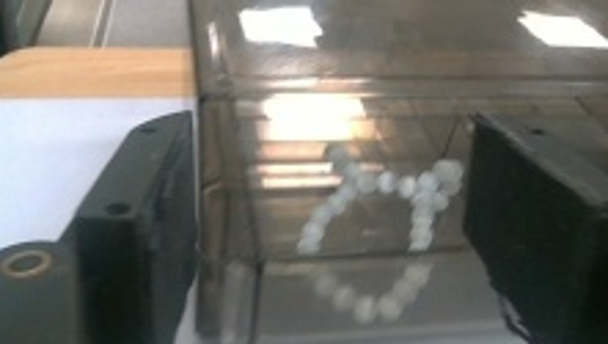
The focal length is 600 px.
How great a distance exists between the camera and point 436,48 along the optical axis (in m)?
0.204

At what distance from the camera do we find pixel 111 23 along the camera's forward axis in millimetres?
1908

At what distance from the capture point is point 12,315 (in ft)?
0.200

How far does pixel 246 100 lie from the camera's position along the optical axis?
0.164 m

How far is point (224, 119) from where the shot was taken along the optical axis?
162 millimetres

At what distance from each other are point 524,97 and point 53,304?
0.527ft

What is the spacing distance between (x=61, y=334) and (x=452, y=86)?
0.150 metres

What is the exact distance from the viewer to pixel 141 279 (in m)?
0.076

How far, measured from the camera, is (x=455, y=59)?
0.655 feet

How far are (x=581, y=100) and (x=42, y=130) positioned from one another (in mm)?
259

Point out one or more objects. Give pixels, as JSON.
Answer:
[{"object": "bead string", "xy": [372, 221]}]

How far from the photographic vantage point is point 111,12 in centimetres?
197.1

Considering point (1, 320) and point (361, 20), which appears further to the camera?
point (361, 20)

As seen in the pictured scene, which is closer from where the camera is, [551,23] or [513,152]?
[513,152]

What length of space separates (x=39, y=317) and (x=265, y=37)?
0.148 m

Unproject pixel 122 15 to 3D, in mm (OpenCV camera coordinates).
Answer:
(-614, -529, 1967)

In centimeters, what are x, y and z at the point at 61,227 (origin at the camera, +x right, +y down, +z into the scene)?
(-10.8, 2.5, 26.2)

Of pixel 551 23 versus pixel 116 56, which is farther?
pixel 116 56
